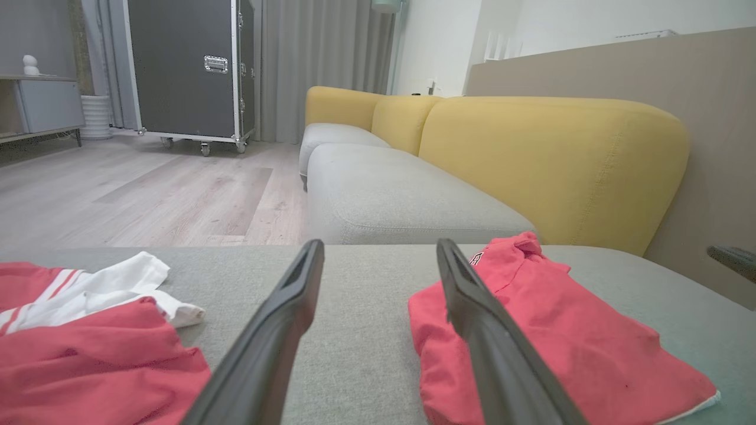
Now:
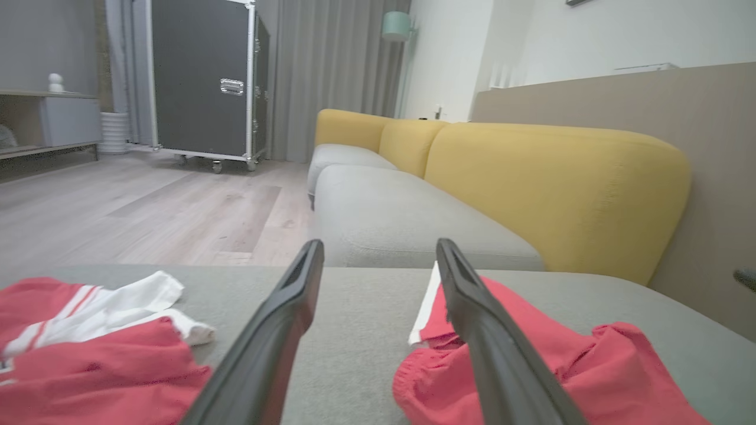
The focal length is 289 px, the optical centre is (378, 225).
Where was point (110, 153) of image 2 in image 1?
[93, 138]
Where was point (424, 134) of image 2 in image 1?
[417, 110]
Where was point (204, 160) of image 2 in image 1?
[192, 143]
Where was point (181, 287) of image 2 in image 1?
[166, 267]
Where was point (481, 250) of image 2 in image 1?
[479, 226]
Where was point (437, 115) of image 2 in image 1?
[430, 91]
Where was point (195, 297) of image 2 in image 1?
[183, 278]
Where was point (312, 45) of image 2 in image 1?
[299, 18]
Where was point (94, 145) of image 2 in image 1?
[77, 130]
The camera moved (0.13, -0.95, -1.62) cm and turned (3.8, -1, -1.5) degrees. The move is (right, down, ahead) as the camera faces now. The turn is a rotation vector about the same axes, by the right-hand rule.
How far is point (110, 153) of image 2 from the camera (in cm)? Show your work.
Same point in image 1: (93, 138)
Lens distortion: too large to triangulate
Depth by eye: about 242.1 cm
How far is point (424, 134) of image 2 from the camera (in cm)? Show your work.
Same point in image 1: (417, 110)
Lens distortion: small
Without the rotation = (417, 110) rotated by (-3.8, 1, 1.5) degrees = (424, 132)
Shift in y = 132 - 134 = -2 px, too small to triangulate
Depth by eye: about 174.7 cm
